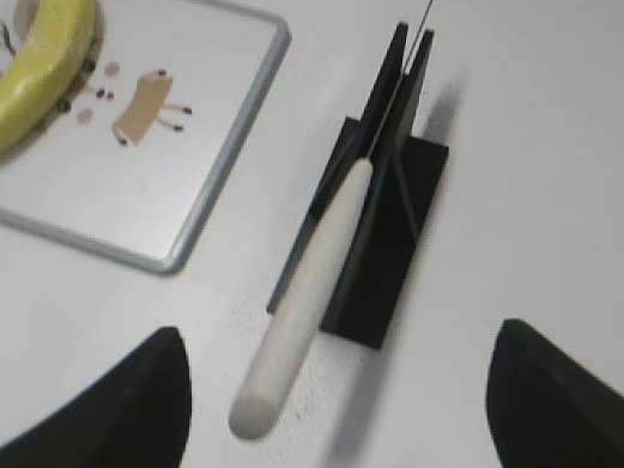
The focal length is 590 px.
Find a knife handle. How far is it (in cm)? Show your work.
Position in the image: (301, 310)
Endpoints: (242, 437), (369, 162)
Span in pixels = √((369 − 242)² + (437 − 162)²) = 303 px
True span ≈ 13.0 cm
Distance = focal length × true span ÷ span in pixels = 590 × 13.0 ÷ 303 = 25.3 cm
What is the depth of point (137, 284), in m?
0.391
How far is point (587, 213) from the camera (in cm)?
41.2
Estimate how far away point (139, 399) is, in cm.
9.1
